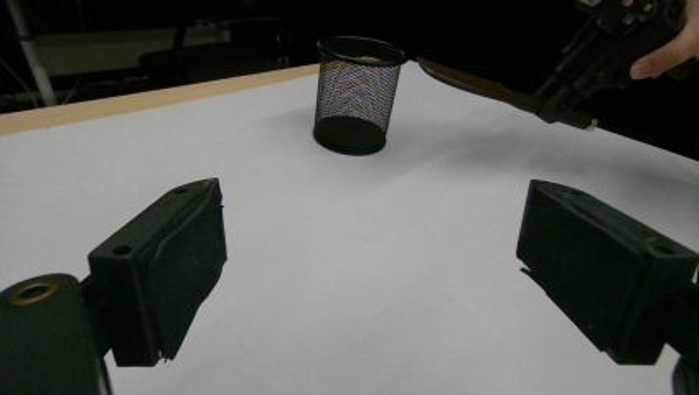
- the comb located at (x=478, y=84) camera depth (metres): 0.366
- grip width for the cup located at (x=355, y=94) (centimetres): 7.5
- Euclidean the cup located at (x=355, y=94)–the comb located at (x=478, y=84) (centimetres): 13.3
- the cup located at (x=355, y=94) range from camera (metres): 0.336
